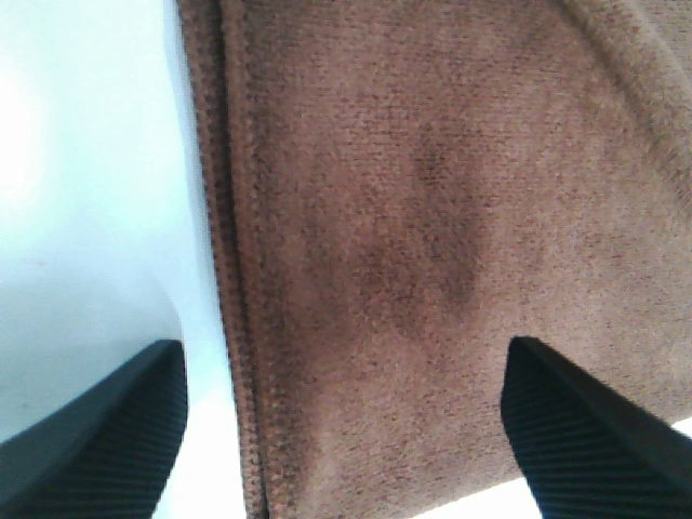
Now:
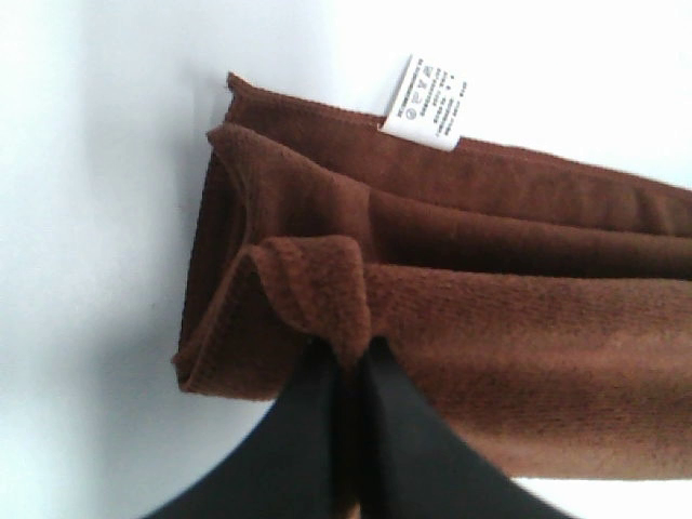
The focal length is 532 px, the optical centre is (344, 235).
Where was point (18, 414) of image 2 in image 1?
out of view
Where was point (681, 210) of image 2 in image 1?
out of view
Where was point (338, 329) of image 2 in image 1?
moved
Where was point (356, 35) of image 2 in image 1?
out of view
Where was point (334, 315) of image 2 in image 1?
moved
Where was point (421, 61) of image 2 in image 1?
out of view
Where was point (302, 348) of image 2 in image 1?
moved
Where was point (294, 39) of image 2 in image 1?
out of view
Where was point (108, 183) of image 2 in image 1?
out of view
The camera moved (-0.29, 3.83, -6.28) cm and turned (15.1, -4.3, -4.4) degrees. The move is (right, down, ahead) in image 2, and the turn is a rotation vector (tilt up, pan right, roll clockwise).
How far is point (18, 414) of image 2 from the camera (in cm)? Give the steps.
Match in image 1: out of view, so can't triangulate
Estimated depth ≈ 15.6 cm
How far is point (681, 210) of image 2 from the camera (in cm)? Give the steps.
Match in image 1: out of view, so can't triangulate
Estimated depth ≈ 21.7 cm
